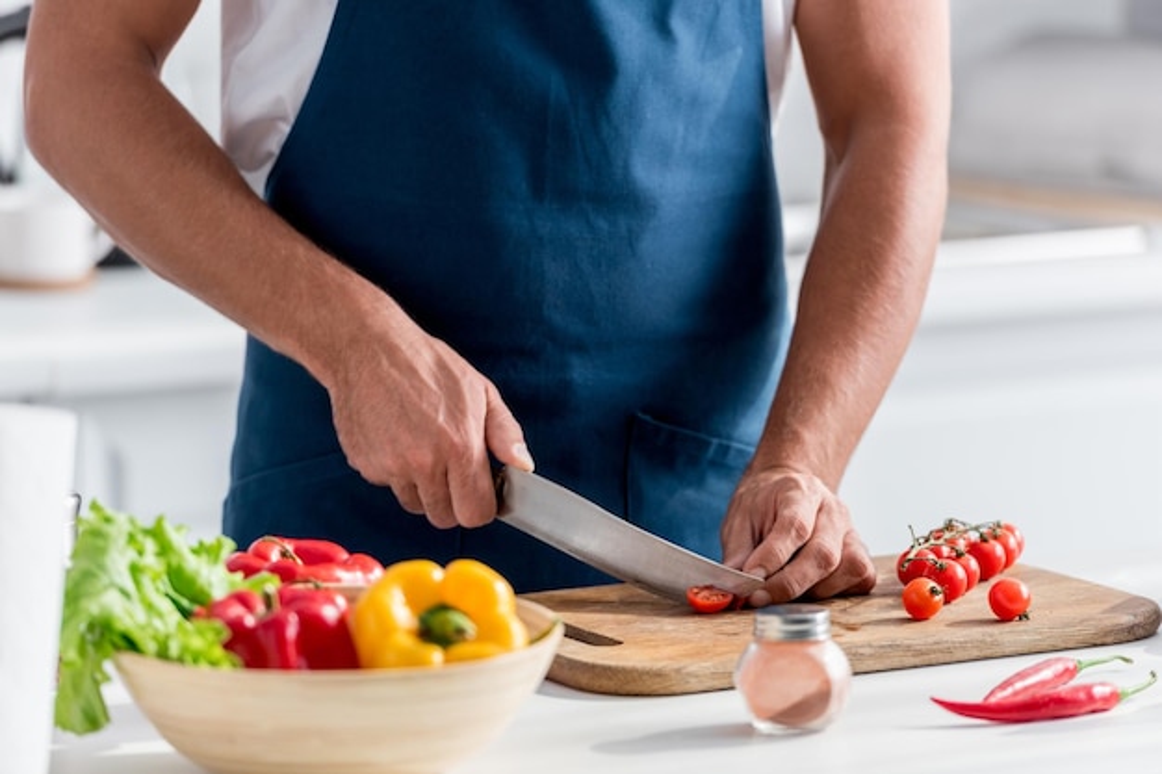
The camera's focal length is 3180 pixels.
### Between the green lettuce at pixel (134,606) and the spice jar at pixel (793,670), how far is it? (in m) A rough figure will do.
0.4 m

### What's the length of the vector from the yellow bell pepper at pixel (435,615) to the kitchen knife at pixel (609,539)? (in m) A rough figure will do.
0.4 m

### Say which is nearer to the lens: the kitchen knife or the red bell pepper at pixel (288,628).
the red bell pepper

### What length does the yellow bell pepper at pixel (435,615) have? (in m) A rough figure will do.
0.1 m

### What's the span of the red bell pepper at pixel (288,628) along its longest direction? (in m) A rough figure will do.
0.1 m

